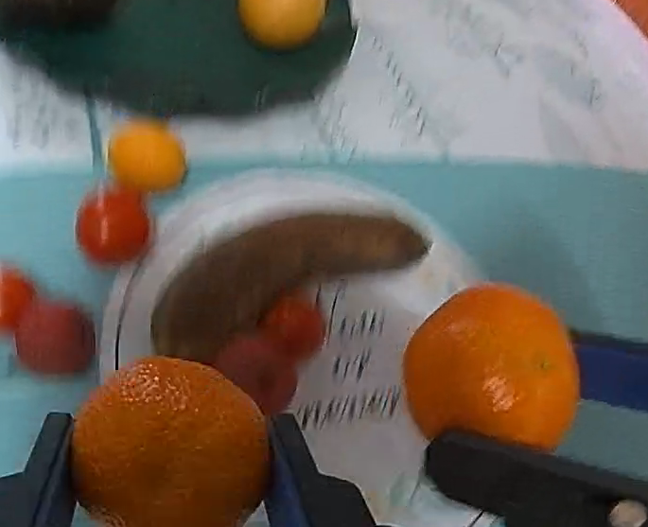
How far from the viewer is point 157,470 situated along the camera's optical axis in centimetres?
9.4

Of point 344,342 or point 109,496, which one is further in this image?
point 344,342

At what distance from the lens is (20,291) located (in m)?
0.20

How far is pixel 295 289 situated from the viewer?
240 millimetres

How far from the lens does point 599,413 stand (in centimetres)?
29.5

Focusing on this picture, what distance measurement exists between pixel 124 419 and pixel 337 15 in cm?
33.2

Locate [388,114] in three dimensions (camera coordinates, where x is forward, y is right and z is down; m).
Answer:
(0.358, 0.043, -0.093)

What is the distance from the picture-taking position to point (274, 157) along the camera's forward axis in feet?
1.00

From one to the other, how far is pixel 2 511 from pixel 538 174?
38.1cm

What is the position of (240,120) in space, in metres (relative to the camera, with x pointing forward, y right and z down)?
(0.313, -0.044, -0.079)

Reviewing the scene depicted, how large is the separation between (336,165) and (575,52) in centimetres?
36.5

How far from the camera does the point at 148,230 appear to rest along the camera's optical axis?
9.29 inches

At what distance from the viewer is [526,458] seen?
0.11 m

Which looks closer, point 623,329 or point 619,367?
point 619,367

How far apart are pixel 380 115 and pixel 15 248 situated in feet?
0.75

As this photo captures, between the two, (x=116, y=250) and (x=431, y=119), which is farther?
(x=431, y=119)

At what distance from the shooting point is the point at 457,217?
0.33 metres

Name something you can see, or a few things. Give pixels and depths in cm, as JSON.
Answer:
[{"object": "yellow-orange fruit", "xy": [282, 4], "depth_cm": 31.9}, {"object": "white bowl", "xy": [440, 268], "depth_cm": 30.4}, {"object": "dark green plate", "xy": [175, 50], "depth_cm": 32.0}, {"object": "brown banana", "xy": [287, 263], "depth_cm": 23.5}]
